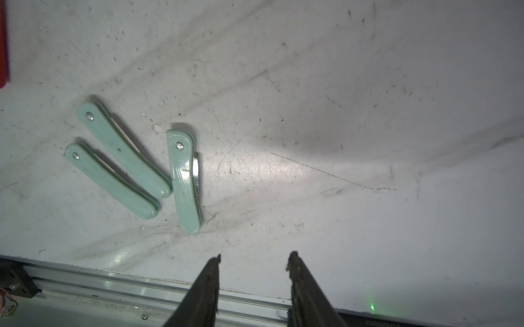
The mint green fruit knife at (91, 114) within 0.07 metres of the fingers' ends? Nope
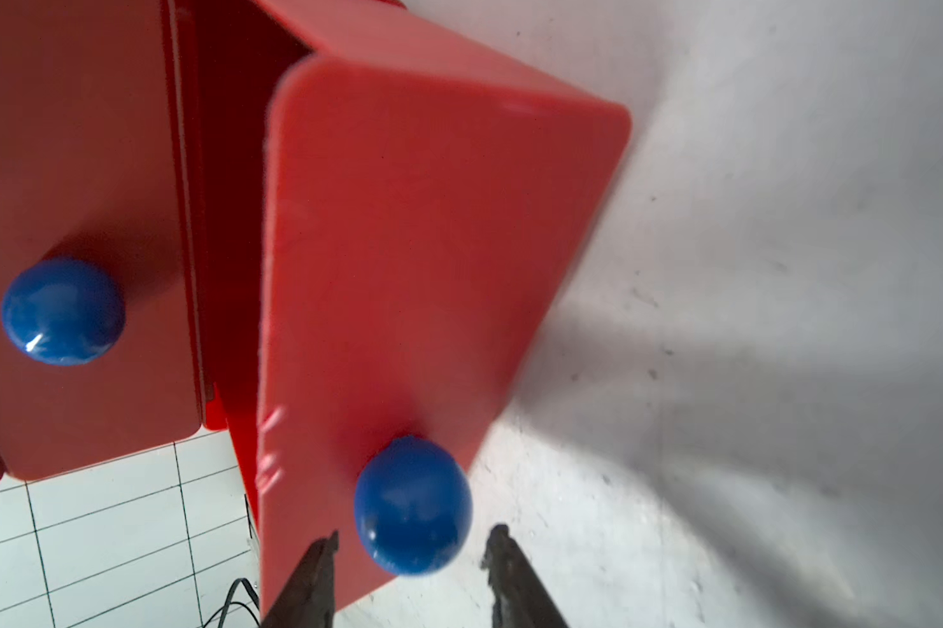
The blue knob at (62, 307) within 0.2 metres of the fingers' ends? Yep
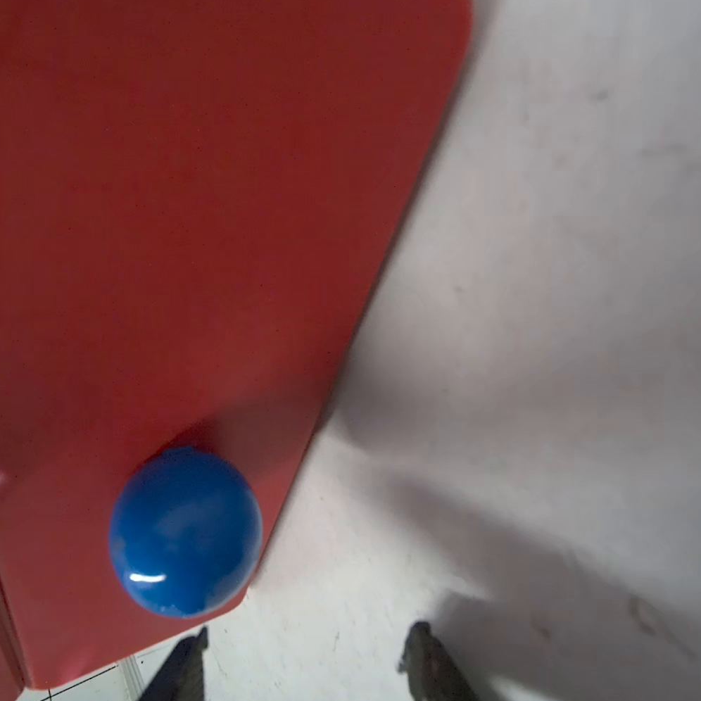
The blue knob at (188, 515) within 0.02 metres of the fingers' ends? Nope
